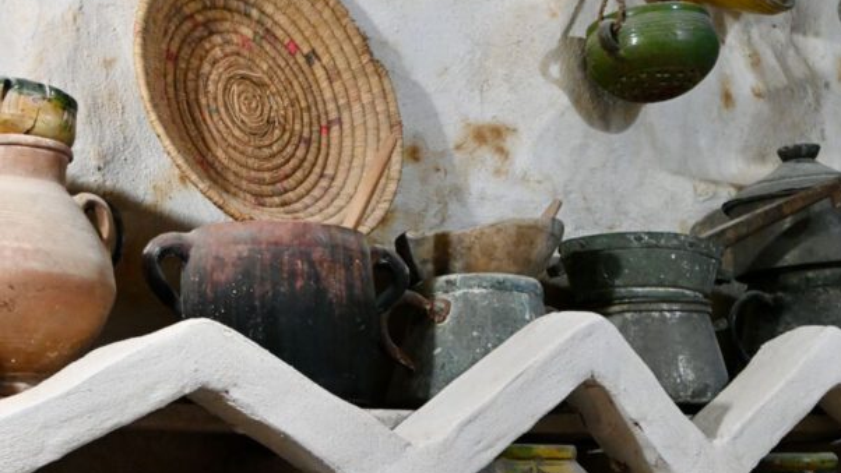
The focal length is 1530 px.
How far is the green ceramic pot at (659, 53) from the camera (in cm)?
245.1
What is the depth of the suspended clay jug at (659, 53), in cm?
245.1
